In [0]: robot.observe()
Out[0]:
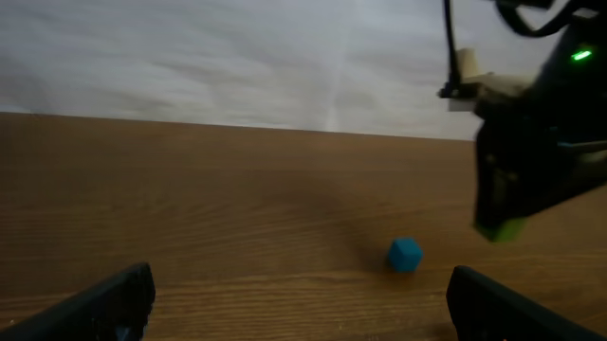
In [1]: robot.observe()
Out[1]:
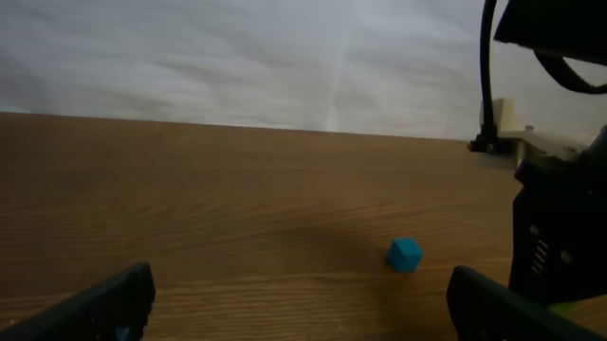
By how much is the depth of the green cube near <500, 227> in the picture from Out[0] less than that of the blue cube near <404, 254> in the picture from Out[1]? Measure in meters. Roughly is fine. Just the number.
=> 0.10
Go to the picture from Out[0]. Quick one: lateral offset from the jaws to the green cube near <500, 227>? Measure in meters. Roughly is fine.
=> 0.16 right
